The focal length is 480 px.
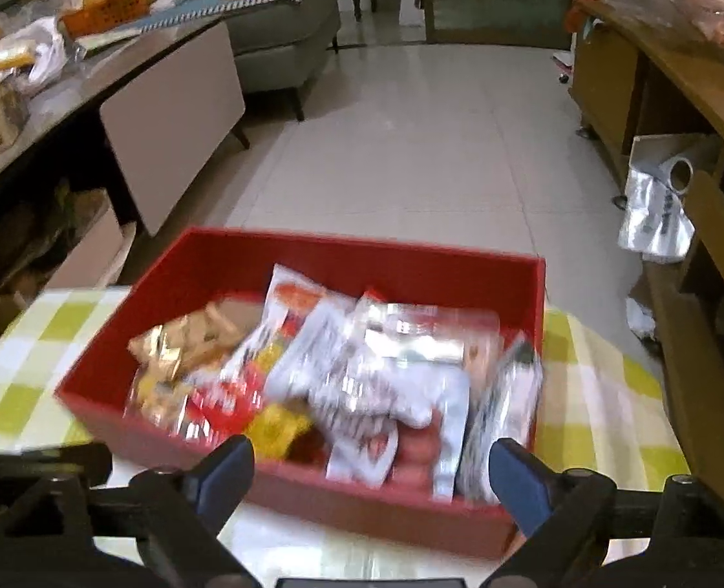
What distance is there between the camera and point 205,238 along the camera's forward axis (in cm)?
38.3

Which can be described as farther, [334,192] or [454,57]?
[454,57]

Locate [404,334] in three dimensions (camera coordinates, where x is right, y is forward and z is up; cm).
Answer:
(2.4, 27.1, -2.3)

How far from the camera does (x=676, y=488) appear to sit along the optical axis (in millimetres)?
73

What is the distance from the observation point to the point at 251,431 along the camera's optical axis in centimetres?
26.0

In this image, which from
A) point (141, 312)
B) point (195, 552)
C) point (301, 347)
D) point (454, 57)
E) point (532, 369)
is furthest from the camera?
point (454, 57)

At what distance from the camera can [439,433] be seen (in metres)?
0.237

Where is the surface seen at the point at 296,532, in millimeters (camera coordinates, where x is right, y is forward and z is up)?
(-39, 252, -137)

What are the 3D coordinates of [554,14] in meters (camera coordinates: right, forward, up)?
(0.890, 1.868, 1.341)

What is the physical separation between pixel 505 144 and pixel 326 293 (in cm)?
97.0

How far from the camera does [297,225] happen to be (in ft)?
3.203

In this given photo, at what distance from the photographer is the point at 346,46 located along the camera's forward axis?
2.127 meters

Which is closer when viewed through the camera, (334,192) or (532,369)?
(532,369)

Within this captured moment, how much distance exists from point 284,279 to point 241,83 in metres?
1.098

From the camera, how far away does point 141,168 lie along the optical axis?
30.29 inches

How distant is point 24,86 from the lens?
0.705 meters

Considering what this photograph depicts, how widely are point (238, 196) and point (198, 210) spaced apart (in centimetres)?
10.0

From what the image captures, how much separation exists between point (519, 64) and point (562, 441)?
6.095 ft

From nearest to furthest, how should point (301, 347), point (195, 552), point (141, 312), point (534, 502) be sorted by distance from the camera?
point (195, 552)
point (534, 502)
point (301, 347)
point (141, 312)

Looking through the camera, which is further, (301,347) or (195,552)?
(301,347)

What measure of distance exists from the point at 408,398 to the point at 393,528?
6.7cm

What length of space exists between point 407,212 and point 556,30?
1.677 meters

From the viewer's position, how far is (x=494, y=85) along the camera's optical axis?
1526 mm
